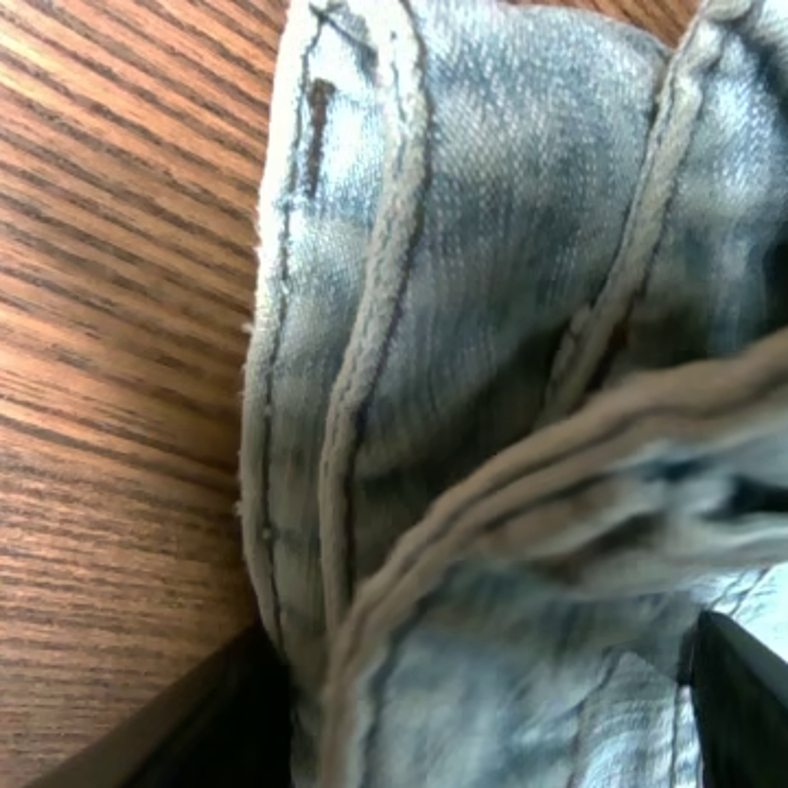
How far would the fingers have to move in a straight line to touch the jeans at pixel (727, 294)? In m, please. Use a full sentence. The gap between the jaw tips and the jeans is about 0.056 m.
